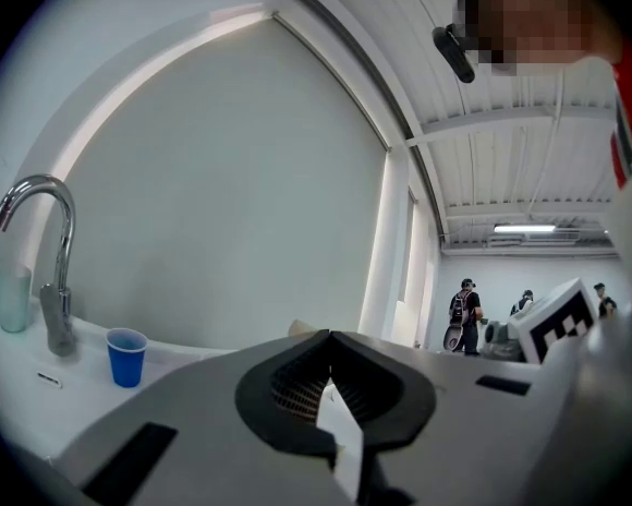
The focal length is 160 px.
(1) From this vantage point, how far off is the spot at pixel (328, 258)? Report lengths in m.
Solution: 0.865
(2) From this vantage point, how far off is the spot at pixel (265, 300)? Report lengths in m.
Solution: 0.612
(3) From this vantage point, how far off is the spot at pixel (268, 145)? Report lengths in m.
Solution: 0.603
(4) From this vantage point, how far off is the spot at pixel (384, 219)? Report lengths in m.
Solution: 1.262
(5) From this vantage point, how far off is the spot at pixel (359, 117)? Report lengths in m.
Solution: 1.110
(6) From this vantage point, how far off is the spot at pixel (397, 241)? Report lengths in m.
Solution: 1.147
